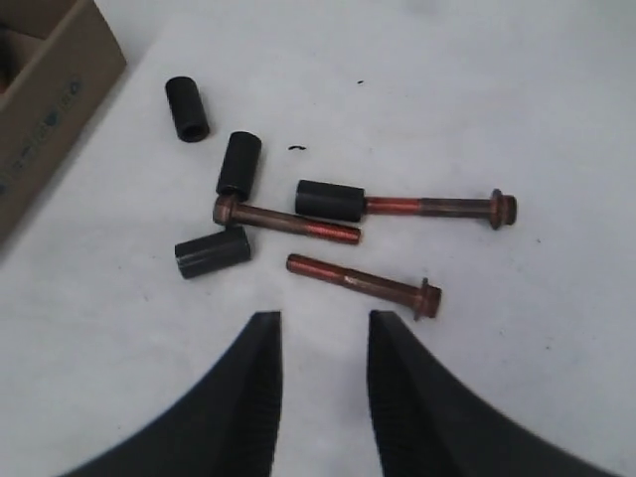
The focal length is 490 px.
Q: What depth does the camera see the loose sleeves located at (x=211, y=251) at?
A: About 9.0 in.
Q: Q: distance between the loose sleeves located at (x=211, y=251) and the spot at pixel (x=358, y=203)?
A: About 2.9 in.
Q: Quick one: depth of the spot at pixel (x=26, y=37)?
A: About 11.7 in.
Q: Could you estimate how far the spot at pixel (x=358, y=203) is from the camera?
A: About 9.4 in.
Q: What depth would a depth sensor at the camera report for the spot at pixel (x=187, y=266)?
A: About 8.9 in.
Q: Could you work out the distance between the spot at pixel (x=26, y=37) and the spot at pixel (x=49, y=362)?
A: About 7.7 in.
